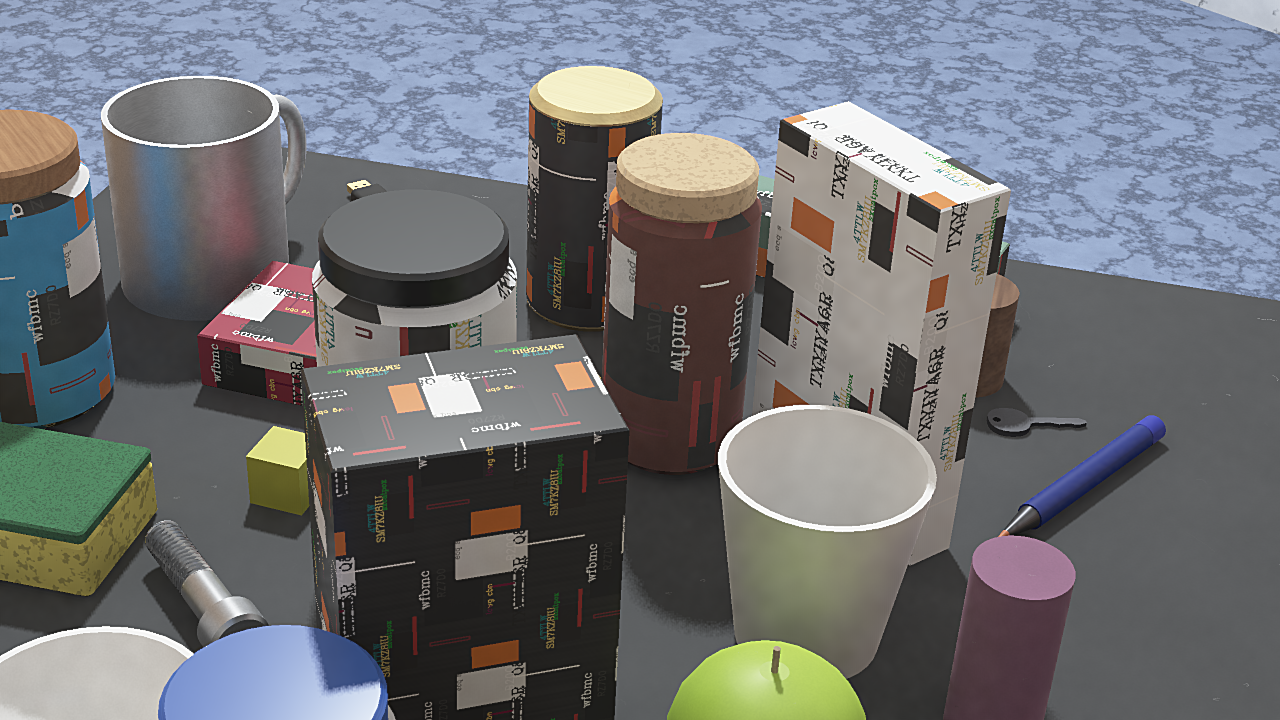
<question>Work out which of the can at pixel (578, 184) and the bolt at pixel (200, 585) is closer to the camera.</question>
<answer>the bolt</answer>
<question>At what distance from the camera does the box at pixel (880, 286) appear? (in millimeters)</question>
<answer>around 710 mm</answer>
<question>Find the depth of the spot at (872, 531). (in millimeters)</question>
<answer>around 650 mm</answer>
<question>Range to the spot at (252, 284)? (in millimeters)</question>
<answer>around 889 mm</answer>
